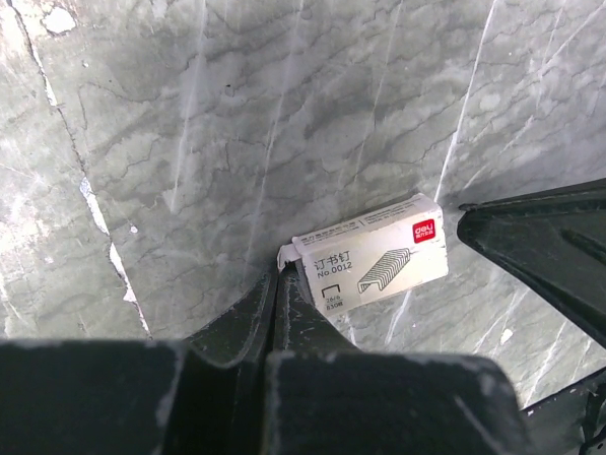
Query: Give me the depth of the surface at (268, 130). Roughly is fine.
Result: 13 cm
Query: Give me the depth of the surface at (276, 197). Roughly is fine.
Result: 14 cm
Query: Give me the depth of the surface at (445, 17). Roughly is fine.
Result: 14 cm
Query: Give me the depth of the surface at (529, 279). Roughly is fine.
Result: 15 cm
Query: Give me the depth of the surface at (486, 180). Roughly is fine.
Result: 18 cm
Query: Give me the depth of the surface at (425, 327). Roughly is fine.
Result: 20 cm
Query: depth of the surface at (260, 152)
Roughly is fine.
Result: 13 cm
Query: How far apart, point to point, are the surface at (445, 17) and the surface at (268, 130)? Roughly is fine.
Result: 8 cm
